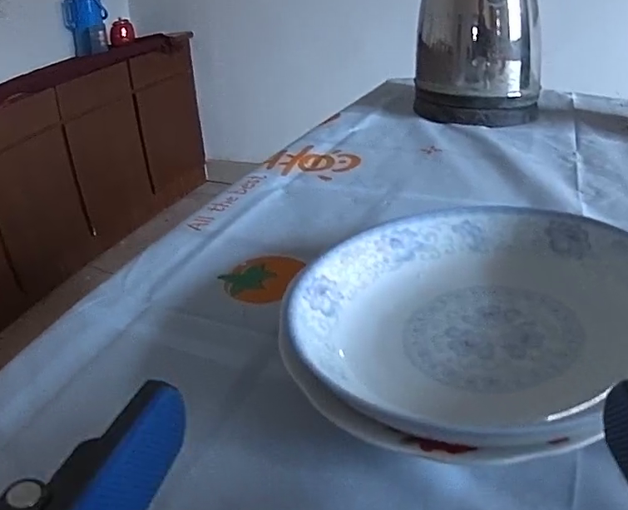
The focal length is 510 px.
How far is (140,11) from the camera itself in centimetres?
234.1

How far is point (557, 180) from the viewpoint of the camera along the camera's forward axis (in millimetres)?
399

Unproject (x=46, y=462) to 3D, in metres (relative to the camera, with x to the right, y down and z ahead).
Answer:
(-0.125, 0.094, 0.197)

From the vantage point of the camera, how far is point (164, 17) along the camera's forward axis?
2.29m

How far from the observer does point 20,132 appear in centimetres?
159.1

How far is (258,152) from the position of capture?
242.9 cm

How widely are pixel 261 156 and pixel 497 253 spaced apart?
7.338 feet

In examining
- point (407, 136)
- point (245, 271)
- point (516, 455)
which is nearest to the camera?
point (516, 455)

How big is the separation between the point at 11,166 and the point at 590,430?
1916 mm

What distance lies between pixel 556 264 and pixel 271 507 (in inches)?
7.53

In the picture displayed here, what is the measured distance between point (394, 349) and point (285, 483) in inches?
3.04

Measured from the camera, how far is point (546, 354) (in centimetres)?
20.0

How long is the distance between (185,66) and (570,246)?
2.35 m

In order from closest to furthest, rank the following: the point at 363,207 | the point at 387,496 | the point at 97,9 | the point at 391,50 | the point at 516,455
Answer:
the point at 516,455, the point at 387,496, the point at 363,207, the point at 391,50, the point at 97,9

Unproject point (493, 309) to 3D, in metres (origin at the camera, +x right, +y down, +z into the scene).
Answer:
(0.087, 0.027, 0.236)

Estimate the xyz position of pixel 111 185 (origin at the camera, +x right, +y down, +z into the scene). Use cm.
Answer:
(-88.0, -29.0, 206.5)

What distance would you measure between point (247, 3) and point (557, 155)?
6.448 feet

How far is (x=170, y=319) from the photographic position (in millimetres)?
285

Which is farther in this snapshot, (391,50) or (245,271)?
(391,50)

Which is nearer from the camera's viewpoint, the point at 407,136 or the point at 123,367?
the point at 123,367

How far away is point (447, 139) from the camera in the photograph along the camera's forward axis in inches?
19.79

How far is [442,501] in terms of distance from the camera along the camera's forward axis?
0.555 feet

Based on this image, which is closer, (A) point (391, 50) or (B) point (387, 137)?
(B) point (387, 137)
